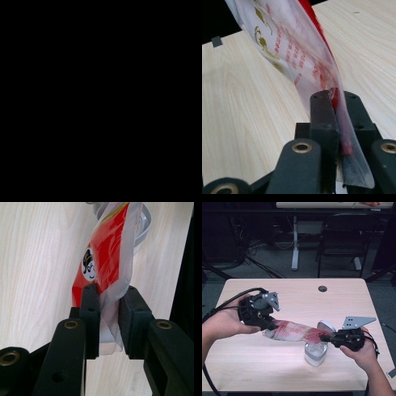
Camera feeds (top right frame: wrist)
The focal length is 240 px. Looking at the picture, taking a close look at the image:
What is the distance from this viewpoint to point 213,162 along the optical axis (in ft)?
1.03

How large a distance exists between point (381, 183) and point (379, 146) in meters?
0.01

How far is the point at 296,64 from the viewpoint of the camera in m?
0.16

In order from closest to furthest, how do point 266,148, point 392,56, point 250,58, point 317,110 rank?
point 317,110 → point 266,148 → point 392,56 → point 250,58

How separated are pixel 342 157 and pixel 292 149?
2.2 cm

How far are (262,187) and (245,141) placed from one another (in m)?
0.27

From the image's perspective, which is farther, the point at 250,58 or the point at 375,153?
the point at 250,58

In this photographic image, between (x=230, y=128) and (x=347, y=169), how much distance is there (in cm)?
29.6

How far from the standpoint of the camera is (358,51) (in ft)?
1.40

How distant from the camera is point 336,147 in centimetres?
7.7

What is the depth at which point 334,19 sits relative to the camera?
53.1cm

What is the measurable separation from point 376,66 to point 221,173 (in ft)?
0.92

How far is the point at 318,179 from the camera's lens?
0.191ft

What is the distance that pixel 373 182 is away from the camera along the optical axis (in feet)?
0.23

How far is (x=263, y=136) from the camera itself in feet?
1.08

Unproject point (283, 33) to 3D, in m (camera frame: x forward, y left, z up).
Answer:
(0.150, 0.009, 0.040)

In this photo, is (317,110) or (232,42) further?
(232,42)

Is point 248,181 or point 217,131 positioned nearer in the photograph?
point 248,181

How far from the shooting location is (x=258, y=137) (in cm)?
32.8

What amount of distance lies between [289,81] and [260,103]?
0.06 meters

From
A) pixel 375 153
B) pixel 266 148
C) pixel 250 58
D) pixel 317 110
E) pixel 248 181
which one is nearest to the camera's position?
pixel 375 153

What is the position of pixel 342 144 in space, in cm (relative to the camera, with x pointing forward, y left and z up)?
(8.3, -1.6, -1.7)

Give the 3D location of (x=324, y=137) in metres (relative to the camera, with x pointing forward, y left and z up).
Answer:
(0.077, -0.008, -0.013)
